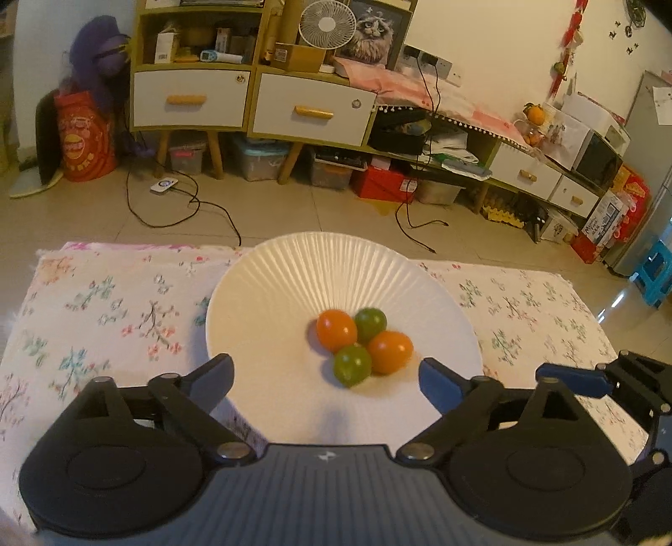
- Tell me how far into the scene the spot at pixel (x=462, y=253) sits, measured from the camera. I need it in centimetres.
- It's 104.1 cm away.
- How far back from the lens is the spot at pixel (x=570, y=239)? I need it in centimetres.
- 145.3 cm.
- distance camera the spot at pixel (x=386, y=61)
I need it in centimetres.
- It's 96.9 cm away.
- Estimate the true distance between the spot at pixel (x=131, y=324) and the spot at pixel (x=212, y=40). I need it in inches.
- They're about 39.6 in apart.
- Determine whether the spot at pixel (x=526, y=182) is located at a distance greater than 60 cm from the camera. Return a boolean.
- True
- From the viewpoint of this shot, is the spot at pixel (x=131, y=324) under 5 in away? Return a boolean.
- False
